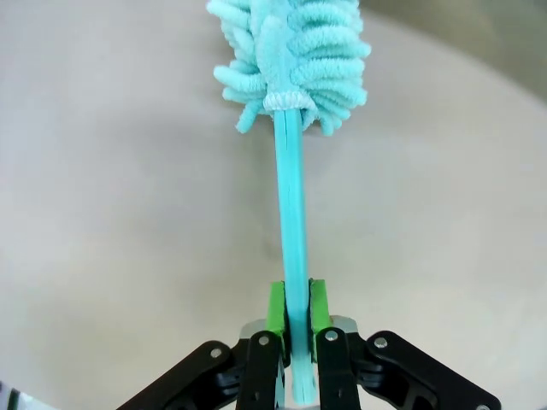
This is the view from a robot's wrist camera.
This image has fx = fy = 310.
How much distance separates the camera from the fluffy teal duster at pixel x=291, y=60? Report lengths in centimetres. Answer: ~12.0 centimetres.
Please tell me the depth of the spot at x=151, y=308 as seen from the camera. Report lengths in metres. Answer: ~0.206 metres.
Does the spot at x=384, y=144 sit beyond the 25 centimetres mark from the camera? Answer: No.
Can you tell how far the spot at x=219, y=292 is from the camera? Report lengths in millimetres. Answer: ~208 millimetres.
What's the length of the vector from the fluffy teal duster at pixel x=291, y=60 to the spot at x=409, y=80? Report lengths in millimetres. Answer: ~120 millimetres.
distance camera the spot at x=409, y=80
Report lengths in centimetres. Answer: ~19.5 centimetres.
